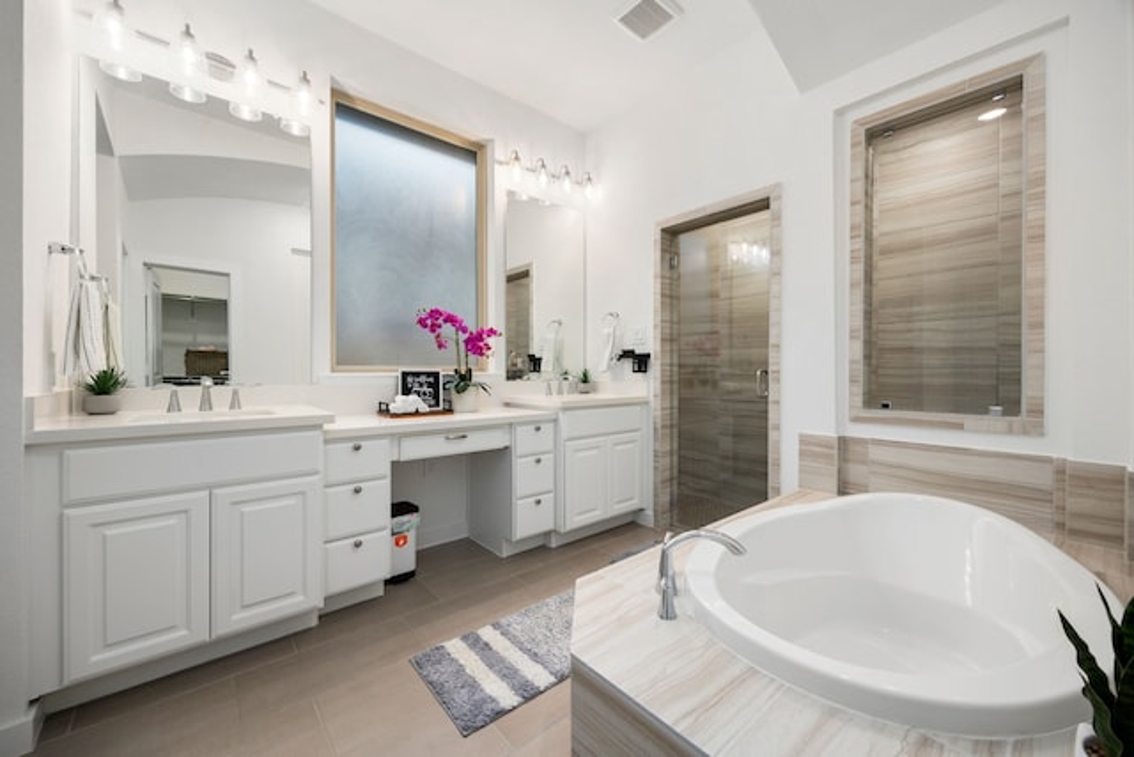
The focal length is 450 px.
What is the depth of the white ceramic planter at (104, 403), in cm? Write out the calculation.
Edges: (82, 404), (121, 404)
Real size ≈ 14.6 cm
Apparent size = 121 − 82 = 39 px
Depth = focal length × real size / apparent size = 450 × 14.6 / 39 = 168.5 cm
